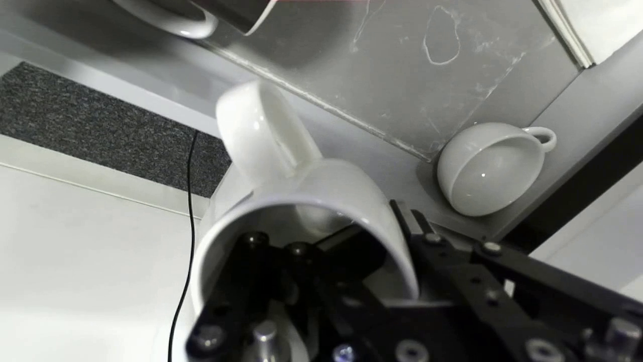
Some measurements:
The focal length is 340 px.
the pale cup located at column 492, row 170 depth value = 36.6 cm
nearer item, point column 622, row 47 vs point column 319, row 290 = point column 319, row 290
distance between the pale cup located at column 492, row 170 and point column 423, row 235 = 28.4 cm
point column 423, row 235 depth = 12.6 cm
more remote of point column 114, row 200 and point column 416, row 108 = point column 114, row 200
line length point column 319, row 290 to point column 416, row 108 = 27.4 cm
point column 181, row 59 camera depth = 24.4 cm
